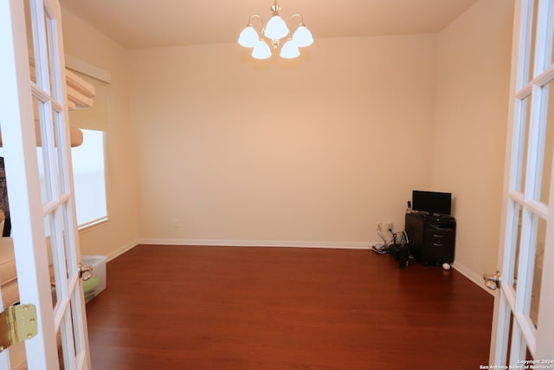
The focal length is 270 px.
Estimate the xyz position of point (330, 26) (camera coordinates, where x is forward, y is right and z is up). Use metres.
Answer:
(3.14, 0.62, 1.84)

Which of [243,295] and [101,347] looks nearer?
[101,347]

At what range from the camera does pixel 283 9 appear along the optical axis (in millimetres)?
2771

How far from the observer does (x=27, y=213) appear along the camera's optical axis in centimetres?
57

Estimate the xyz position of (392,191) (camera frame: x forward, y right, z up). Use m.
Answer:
(3.60, 1.54, -0.08)

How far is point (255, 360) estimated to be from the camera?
1.73 metres

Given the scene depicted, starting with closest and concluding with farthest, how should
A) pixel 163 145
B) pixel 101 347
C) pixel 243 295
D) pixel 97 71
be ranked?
pixel 101 347 < pixel 243 295 < pixel 97 71 < pixel 163 145

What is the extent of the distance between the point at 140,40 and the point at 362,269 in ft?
12.8

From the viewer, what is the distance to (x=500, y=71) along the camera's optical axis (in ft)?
7.84

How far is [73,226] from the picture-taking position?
1054 millimetres

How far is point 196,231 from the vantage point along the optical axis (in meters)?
3.93

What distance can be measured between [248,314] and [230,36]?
3161 mm

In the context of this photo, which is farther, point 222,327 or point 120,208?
point 120,208

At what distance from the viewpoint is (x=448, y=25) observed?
10.1 ft

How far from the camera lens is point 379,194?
3.62 meters

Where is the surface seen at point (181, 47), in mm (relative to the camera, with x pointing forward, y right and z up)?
(3637, -1290, 1856)

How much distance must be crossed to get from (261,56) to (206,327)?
2.23 metres

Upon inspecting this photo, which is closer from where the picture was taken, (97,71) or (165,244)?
(97,71)

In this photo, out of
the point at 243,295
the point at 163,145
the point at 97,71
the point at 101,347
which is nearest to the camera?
the point at 101,347

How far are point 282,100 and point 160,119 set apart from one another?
1.73 meters

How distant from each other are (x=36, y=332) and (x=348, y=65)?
3739 mm

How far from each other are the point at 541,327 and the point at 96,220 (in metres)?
3.80

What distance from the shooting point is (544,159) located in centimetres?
81
